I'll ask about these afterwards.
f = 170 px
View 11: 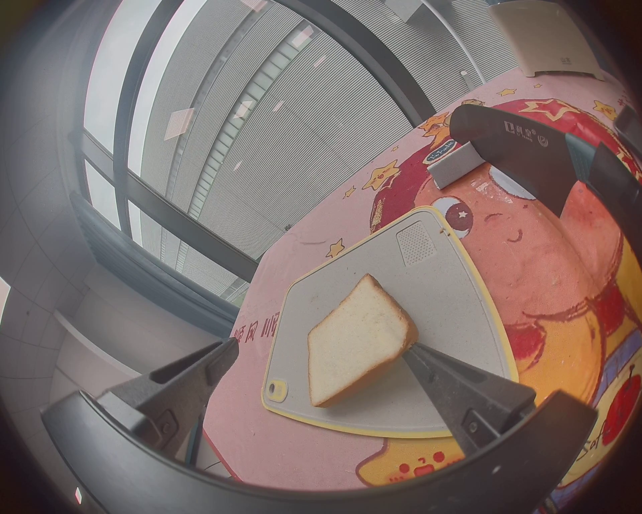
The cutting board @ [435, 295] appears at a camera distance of 114 millimeters.
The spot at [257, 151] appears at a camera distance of 692 millimeters.
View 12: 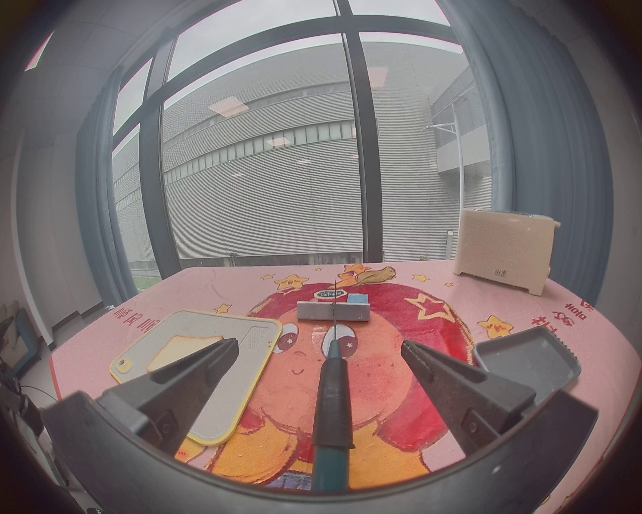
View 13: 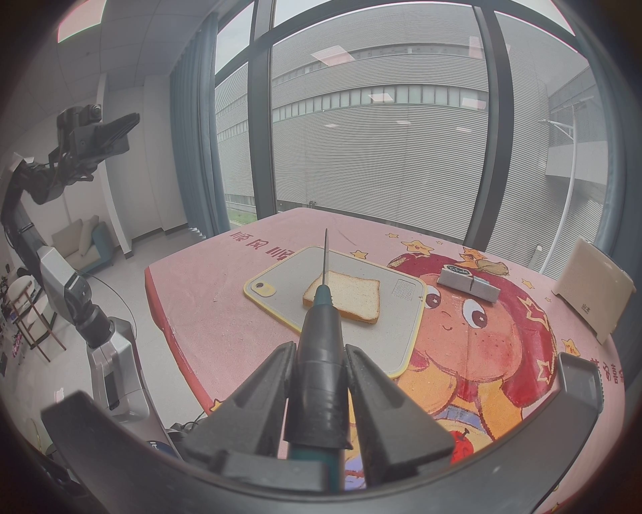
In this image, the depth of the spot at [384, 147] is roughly 774 millimeters.
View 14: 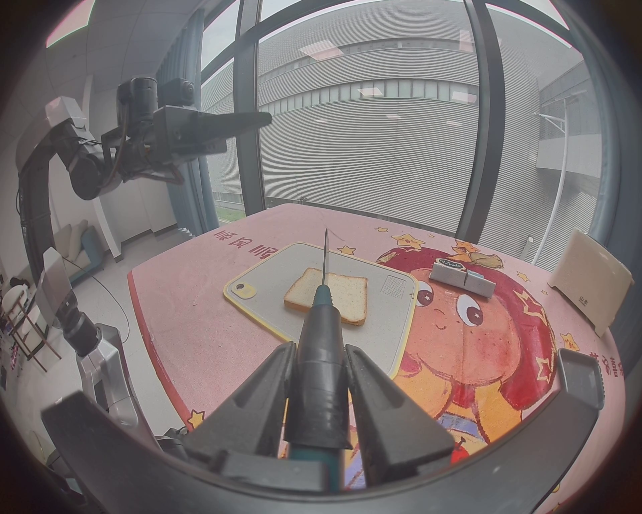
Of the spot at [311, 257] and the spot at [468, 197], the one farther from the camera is the spot at [468, 197].
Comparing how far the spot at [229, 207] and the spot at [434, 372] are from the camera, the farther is the spot at [229, 207].
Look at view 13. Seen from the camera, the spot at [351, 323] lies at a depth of 210 millimeters.
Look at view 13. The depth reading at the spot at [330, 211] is 1159 millimeters.
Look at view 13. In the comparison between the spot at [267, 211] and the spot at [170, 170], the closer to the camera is the spot at [267, 211].
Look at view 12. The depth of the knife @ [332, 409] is 87 millimeters.
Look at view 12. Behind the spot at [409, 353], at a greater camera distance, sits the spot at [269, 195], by 808 millimeters.
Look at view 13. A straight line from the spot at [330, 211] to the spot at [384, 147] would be 534 millimeters long.
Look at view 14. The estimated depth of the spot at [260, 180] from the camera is 1313 millimeters.
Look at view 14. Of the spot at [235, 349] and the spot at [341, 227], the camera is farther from the spot at [341, 227].
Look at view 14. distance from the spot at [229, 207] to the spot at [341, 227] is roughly 1732 millimeters
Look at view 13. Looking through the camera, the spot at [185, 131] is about 1391 millimeters away.
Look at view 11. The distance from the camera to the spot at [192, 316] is 1866 millimeters.
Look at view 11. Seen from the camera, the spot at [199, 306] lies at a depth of 1545 millimeters.
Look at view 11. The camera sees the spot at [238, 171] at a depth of 772 millimeters.
